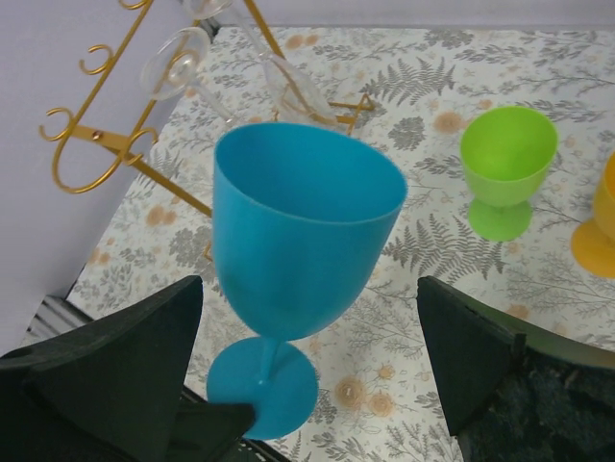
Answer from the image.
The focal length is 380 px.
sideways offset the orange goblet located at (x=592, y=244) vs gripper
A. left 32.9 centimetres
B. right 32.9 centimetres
B.
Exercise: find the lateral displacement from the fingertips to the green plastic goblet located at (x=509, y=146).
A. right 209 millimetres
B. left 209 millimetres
A.
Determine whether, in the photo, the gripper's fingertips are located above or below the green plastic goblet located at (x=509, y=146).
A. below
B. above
A.
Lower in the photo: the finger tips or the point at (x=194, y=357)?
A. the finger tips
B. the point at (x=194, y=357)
B.
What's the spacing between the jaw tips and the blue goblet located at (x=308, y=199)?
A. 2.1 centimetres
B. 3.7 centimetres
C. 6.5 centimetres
C.
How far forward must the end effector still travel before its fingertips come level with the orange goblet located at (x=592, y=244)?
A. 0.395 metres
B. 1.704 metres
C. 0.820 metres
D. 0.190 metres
D.
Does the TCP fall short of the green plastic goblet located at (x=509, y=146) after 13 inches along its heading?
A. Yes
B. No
B.
